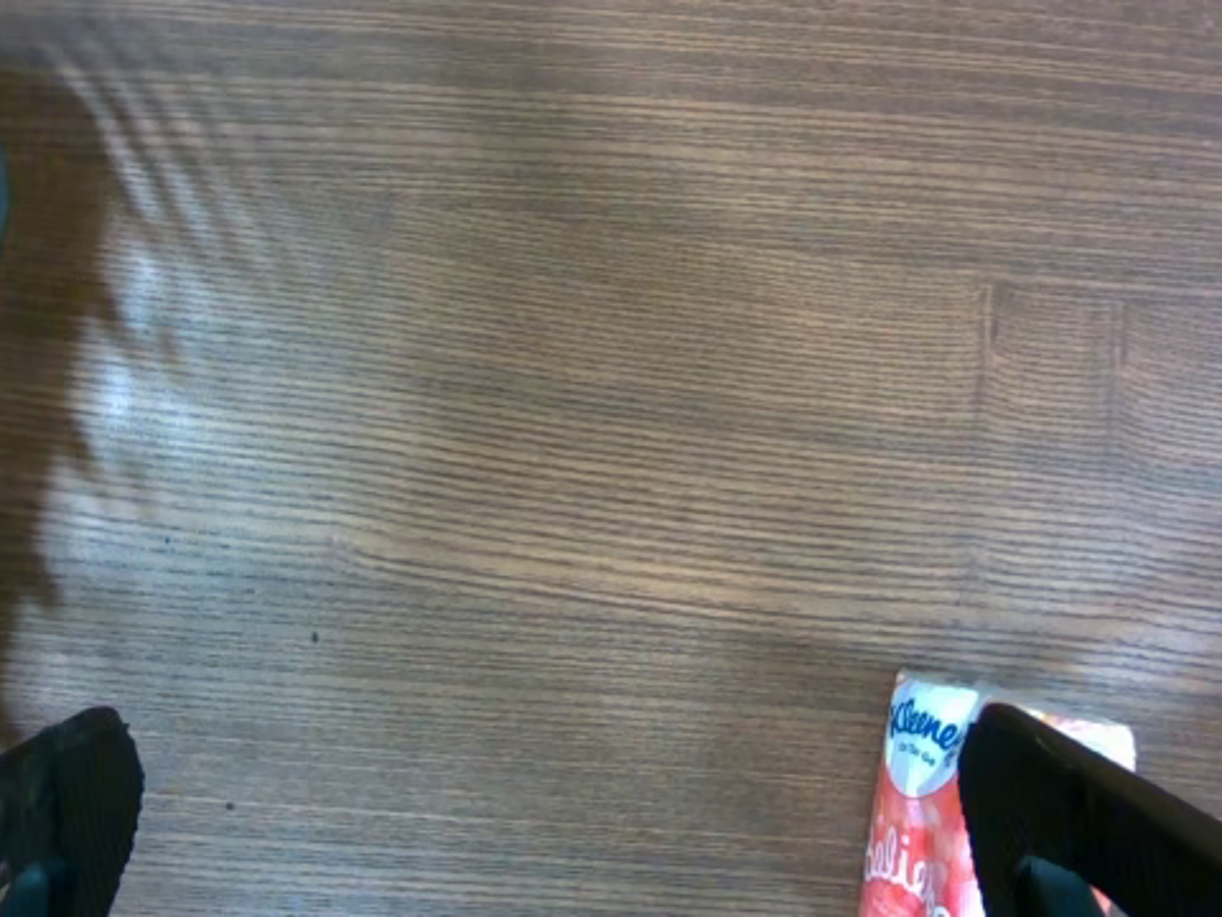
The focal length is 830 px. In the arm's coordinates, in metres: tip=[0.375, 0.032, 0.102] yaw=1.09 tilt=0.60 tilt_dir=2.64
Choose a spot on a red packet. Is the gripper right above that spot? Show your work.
Red packet: pixel (917, 857)
Where the gripper would land: (545, 661)
Error right in the picture ≈ 0.080 m
Error up in the picture ≈ -0.038 m
Picture right, in the arm's axes = (cos(yaw), sin(yaw)) = (cos(1.09), sin(1.09)) = (0.462, 0.887)
Picture up, in the arm's axes = (-sin(yaw), cos(yaw)) = (-0.887, 0.462)
Move = error right × picture right + error up × picture up = 0.080 × (0.462, 0.887) + (-0.038) × (-0.887, 0.462) = (0.071, 0.053) m
Goal = tip + move = (0.375, 0.032) + (0.071, 0.053) = (0.446, 0.085) m
Length of the move = √(0.071² + 0.053²) = 0.089 m
Lined up (within 0.02 m)? 0.089 ≥ 0.02, so no
